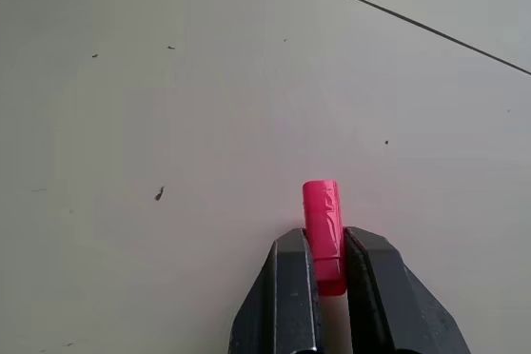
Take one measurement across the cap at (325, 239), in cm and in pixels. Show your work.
True size ≈ 3.1 cm
Endpoints: (319, 180), (332, 295)
Size in pixels = sqrt((332 - 319)^2 + (295 - 180)^2) = 116 px
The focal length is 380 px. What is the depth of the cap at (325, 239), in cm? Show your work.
Depth = focal length * true size / size in pixels = 380 * 3.1 / 116 = 10.2 cm
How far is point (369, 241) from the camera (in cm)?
8.3
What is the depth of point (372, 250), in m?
0.077
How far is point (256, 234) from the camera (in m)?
0.117
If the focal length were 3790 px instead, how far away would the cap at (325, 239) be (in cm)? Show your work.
Depth = focal length * true size / size in pixels = 3790 * 3.1 / 116 = 101.3 cm
